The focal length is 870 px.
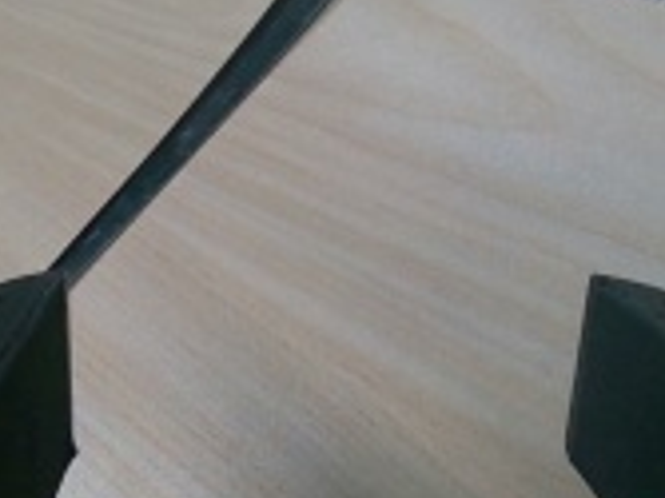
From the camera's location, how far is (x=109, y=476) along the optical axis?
5.49 inches

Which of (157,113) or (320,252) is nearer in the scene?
(320,252)

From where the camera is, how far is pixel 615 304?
0.300 ft

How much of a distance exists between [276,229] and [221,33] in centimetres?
5.1

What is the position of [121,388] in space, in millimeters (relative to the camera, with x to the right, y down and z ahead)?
(-37, 24, 147)

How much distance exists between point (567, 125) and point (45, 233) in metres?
0.099

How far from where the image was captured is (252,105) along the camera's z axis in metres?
0.168

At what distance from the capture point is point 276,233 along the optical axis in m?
0.153

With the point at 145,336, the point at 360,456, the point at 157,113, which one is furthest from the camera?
the point at 157,113

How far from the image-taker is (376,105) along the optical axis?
16.0 cm

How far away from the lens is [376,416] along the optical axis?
13.2 centimetres

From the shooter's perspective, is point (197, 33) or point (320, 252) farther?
point (197, 33)

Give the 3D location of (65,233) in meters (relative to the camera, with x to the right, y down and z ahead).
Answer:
(-0.053, -0.003, 0.167)

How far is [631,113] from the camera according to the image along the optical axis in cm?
14.4

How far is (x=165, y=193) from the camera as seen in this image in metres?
0.164

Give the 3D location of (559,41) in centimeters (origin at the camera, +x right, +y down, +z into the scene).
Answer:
(3.8, -3.6, 15.5)

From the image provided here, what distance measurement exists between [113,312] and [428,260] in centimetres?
5.7

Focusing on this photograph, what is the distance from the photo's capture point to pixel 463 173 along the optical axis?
148 millimetres

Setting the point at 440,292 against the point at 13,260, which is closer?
the point at 440,292

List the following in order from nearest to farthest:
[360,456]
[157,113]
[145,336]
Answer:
[360,456], [145,336], [157,113]

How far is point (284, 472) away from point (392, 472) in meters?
0.017

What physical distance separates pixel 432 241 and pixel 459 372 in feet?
0.076
